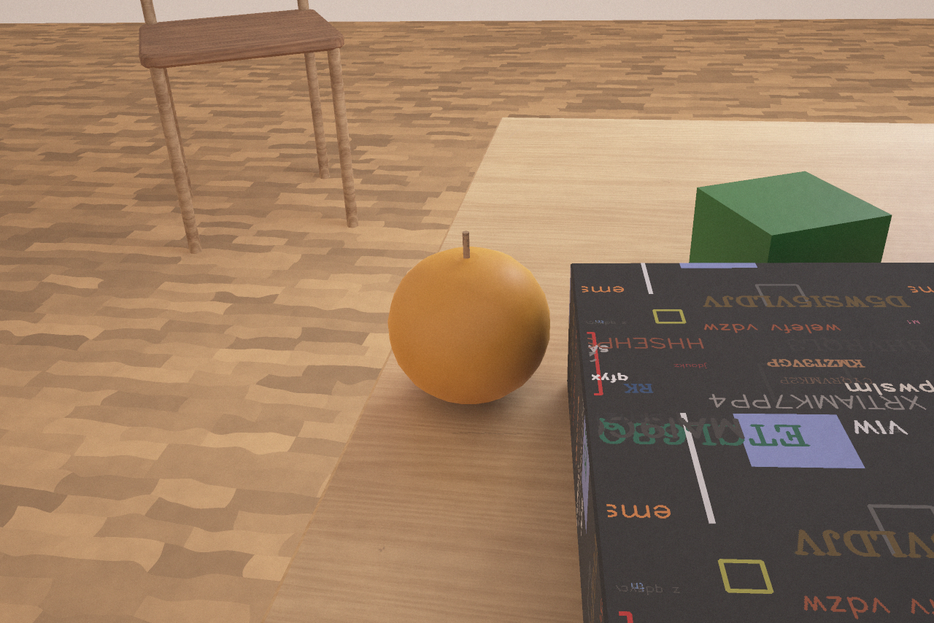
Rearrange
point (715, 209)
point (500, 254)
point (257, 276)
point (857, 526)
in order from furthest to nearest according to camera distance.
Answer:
point (257, 276), point (715, 209), point (500, 254), point (857, 526)

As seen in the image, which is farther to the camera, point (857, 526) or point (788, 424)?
point (788, 424)

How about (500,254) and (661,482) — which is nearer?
(661,482)

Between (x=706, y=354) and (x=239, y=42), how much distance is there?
1759 mm

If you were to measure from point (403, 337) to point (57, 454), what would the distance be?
1204 millimetres

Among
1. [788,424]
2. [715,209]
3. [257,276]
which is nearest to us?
[788,424]

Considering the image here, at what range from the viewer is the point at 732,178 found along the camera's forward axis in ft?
1.727

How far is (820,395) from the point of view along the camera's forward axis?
0.750 ft

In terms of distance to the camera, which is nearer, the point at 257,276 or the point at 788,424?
the point at 788,424

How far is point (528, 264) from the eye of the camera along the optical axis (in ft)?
1.406

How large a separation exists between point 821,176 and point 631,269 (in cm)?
28.7

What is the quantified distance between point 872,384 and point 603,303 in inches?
3.35

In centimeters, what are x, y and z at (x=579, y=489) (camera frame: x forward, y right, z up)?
(24.7, 3.4, -5.3)

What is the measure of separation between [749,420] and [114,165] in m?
2.640

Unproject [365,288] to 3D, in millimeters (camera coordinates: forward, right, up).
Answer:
(1764, -217, 49)

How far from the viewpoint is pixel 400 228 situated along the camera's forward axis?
2037mm

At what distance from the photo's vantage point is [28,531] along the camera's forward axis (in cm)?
115.7

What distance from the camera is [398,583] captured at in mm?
245

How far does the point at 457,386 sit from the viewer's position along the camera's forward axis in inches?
11.72

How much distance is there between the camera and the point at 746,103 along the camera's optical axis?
9.475 ft

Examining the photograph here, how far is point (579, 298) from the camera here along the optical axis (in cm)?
28.2

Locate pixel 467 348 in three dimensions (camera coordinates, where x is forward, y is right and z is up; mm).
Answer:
(289, 0, -13)

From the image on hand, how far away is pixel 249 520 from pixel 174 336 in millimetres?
581
